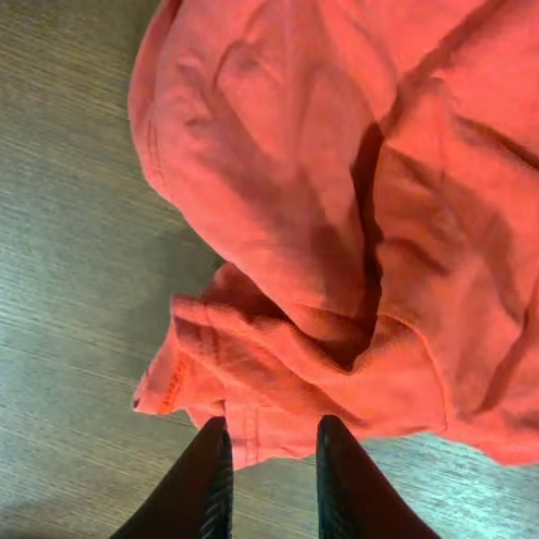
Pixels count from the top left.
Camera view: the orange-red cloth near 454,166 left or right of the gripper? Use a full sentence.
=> Measured against the claw, the orange-red cloth near 454,166 lies right.
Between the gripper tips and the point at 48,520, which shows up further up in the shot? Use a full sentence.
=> The gripper tips are further up in the shot.
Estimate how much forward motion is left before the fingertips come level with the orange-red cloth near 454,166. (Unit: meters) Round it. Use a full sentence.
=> Looking down the gripper's axis, the fingertips are behind the orange-red cloth near 454,166 by 0.12 meters.
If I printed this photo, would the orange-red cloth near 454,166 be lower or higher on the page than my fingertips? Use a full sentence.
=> The orange-red cloth near 454,166 is higher in the photo.
